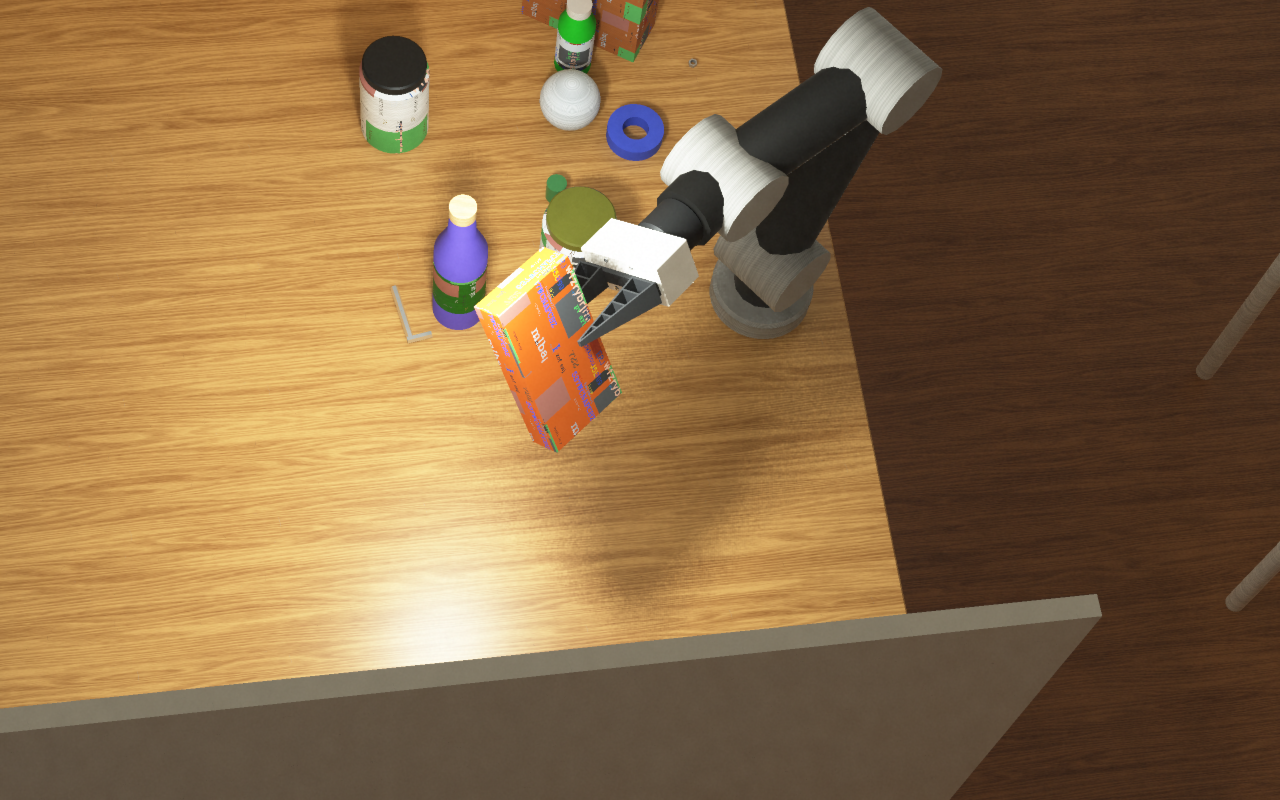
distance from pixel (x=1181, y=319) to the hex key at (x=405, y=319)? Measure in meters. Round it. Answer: Roughly 1.5 m in a straight line.
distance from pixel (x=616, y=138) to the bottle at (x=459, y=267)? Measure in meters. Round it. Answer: Roughly 0.3 m in a straight line.
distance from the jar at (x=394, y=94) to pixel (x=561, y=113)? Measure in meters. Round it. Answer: Roughly 0.2 m in a straight line.
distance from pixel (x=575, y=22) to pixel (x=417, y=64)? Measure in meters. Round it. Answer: Roughly 0.2 m in a straight line.
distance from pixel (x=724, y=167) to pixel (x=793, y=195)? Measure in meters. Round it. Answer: Roughly 0.2 m in a straight line.
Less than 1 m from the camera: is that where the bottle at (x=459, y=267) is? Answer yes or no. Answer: no
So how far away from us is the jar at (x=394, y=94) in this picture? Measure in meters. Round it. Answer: It's 2.6 m away.
